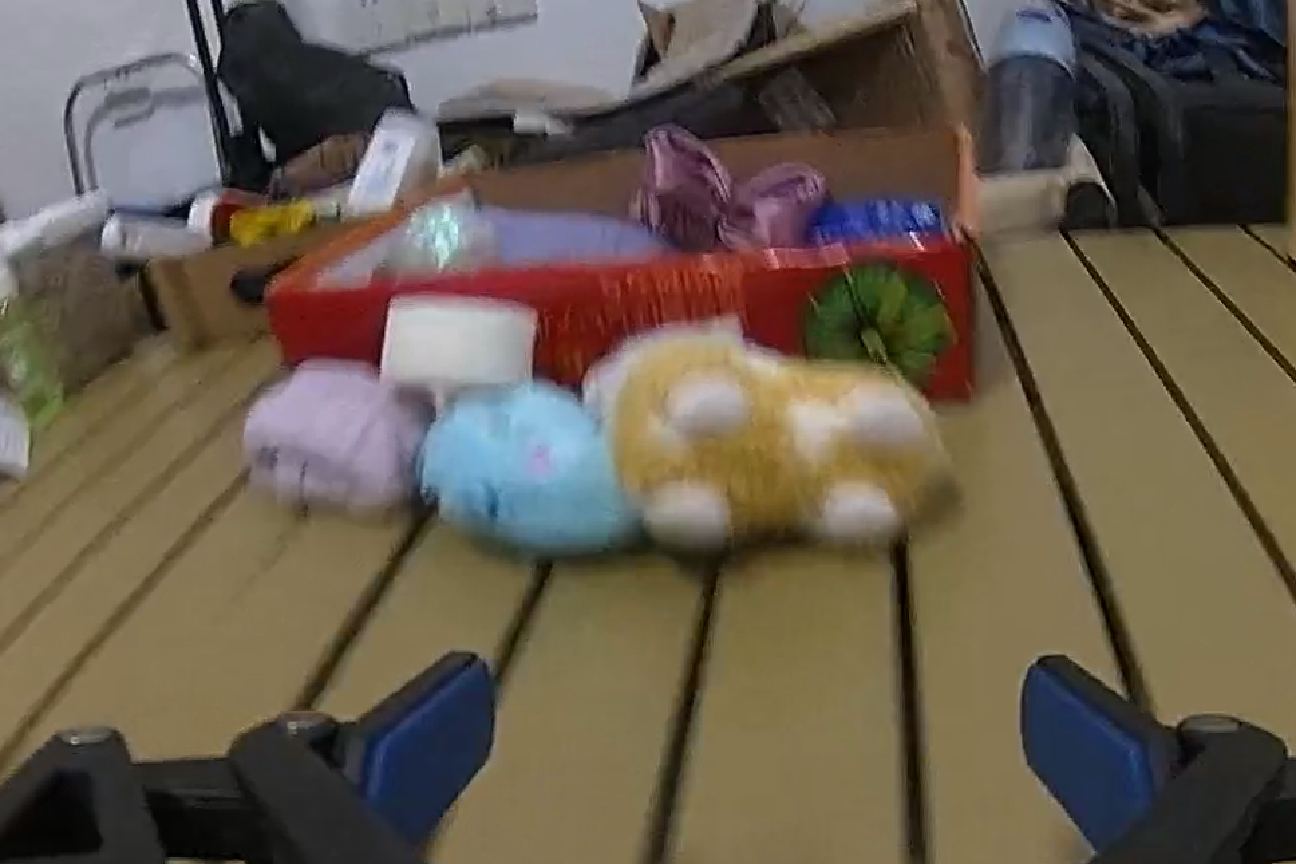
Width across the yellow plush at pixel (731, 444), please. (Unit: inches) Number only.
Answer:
2.2
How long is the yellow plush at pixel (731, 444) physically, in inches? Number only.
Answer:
4.0
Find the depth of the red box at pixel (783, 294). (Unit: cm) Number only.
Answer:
38.0
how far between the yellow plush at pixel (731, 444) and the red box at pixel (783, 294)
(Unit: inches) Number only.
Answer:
4.3
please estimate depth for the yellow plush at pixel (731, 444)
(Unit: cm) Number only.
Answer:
29.0
